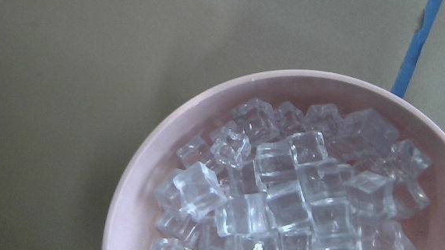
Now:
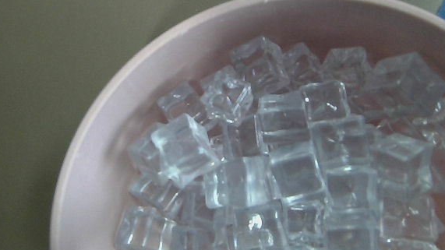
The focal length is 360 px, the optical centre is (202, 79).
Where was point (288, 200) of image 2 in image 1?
[283, 228]
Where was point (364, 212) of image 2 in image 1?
[344, 236]
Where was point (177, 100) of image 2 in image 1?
[192, 150]
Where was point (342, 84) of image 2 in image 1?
[320, 134]
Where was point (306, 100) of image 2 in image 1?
[292, 147]
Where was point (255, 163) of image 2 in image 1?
[254, 199]
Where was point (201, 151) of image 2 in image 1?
[212, 191]
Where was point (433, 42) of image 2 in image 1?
[380, 102]
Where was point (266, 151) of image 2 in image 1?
[264, 189]
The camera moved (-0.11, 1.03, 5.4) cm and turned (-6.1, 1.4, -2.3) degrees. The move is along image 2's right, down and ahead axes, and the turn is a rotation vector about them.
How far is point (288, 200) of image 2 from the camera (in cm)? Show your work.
Same point in image 1: (283, 228)
Lens distortion: small
Without the rotation = (283, 228) rotated by (6.1, -1.4, 2.3) degrees = (266, 187)
Disparity in x = 266 - 288 = -22 px
Pixels from centre = 266 - 202 = 64 px
Depth = (focal length · move right - pixels from centre · move ahead) / disparity = (360 · (-0.11) - 64 · 5.4) / (-22) = (-39.6 - 345.6) / (-22) = -385.2 / (-22) = 17.5 cm
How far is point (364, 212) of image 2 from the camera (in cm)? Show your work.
Same point in image 1: (344, 236)
Lens distortion: small
Without the rotation = (344, 236) rotated by (6.1, -1.4, 2.3) degrees = (323, 196)
Disparity in x = 323 - 364 = -41 px
Pixels from centre = 323 - 202 = 121 px
Depth = (focal length · move right - pixels from centre · move ahead) / disparity = (360 · (-0.11) - 121 · 5.4) / (-41) = (-39.6 - 653.4) / (-41) = -693 / (-41) = 16.9 cm
